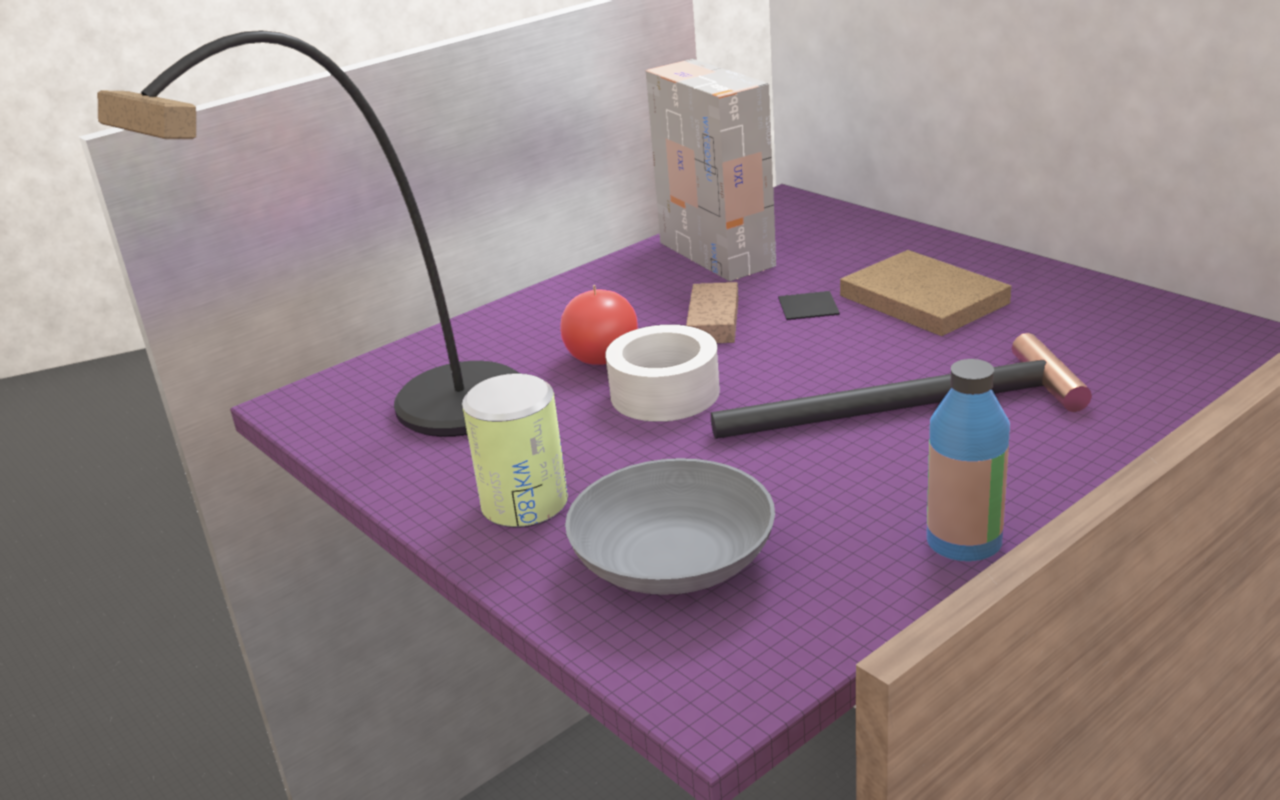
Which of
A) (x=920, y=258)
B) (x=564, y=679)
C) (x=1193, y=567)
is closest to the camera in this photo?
(x=1193, y=567)

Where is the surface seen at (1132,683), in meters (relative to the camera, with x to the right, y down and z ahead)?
(0.311, 0.179, 0.787)

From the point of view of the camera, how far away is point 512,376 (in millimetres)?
1039

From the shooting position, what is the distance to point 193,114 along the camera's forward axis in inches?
34.77

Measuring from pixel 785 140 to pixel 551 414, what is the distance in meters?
0.79

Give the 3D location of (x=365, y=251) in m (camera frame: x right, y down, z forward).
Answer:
(-0.334, -0.181, 1.521)

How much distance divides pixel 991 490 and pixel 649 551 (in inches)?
10.46

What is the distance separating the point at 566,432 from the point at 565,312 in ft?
0.49

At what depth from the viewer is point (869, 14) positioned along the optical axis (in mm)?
1479

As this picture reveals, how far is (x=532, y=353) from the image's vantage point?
131.9 centimetres

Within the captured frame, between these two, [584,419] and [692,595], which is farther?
[584,419]

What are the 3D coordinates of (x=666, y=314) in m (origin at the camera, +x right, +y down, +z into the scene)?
(0.029, -0.094, 1.374)

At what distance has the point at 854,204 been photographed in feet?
5.29

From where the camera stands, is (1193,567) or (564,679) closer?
(1193,567)

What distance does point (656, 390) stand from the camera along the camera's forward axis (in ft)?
3.79

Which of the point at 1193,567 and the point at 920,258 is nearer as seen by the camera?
the point at 1193,567

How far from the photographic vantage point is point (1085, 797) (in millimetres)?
798

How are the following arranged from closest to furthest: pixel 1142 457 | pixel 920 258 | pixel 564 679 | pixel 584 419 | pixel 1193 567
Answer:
pixel 1142 457, pixel 1193 567, pixel 564 679, pixel 584 419, pixel 920 258

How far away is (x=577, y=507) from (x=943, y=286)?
1.771 ft

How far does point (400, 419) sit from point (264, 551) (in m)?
0.47

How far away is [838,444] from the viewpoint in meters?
1.11

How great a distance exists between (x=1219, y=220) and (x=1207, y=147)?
7.4cm

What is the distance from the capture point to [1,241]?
3.27 m
